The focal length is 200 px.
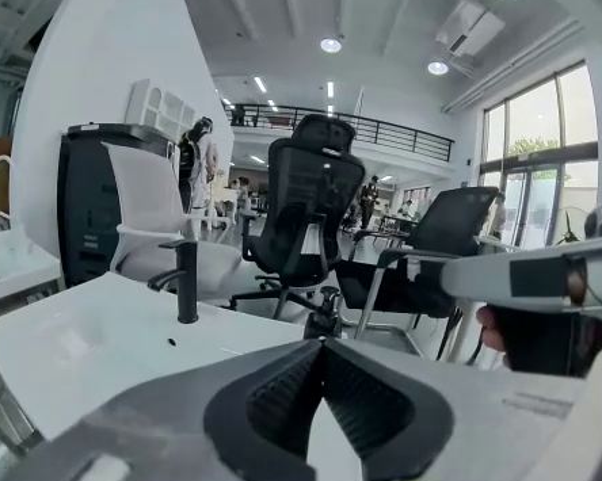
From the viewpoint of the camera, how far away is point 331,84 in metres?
4.995

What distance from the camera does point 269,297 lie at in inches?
50.65

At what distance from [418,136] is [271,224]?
5.946 meters

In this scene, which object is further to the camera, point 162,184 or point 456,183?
point 456,183

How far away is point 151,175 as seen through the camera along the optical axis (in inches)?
33.28

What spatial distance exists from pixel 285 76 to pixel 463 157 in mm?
5603

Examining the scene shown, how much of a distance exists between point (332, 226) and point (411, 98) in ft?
20.355

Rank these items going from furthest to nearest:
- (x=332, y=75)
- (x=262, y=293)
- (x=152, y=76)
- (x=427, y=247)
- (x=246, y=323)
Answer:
(x=332, y=75) → (x=152, y=76) → (x=262, y=293) → (x=427, y=247) → (x=246, y=323)

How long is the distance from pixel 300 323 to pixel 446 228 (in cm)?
97.4

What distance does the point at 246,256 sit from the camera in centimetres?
115.3

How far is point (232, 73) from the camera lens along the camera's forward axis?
511.2 centimetres

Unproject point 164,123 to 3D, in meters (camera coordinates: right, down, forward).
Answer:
(-1.776, -1.480, 2.163)

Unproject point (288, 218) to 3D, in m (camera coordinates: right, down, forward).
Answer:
(-0.063, -0.106, 0.994)

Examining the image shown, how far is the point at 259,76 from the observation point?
514.1cm

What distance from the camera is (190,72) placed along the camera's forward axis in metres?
2.392

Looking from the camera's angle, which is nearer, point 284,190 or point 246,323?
point 246,323

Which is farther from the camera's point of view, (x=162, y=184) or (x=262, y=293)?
(x=262, y=293)

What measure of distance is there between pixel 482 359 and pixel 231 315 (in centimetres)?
153.1

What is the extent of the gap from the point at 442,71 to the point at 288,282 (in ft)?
19.686

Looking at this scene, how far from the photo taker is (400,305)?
0.711 metres

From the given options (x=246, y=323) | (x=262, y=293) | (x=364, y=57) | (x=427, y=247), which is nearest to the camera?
(x=246, y=323)

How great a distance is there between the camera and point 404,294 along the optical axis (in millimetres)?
754

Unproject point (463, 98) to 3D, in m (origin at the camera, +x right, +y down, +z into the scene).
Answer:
(4.193, -3.730, 3.733)
